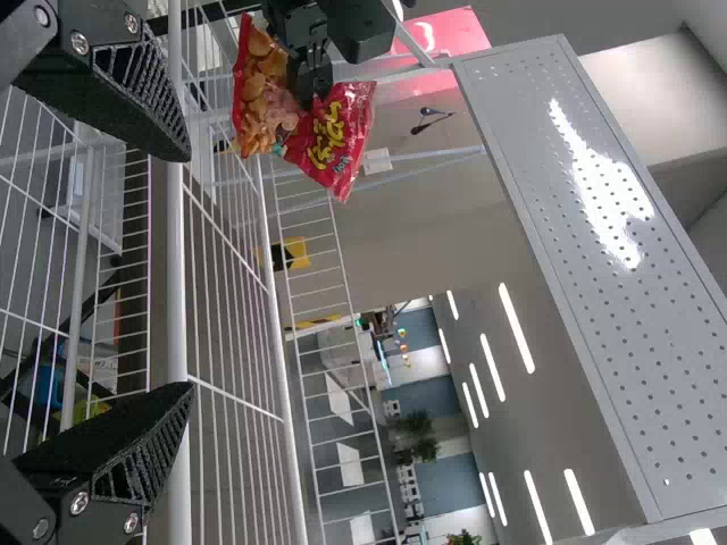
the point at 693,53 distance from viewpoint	195.1 centimeters
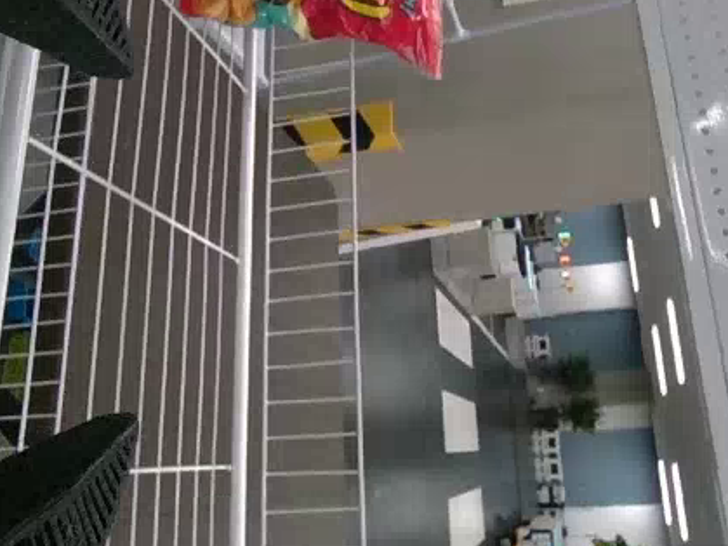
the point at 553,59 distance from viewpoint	163.9 centimeters
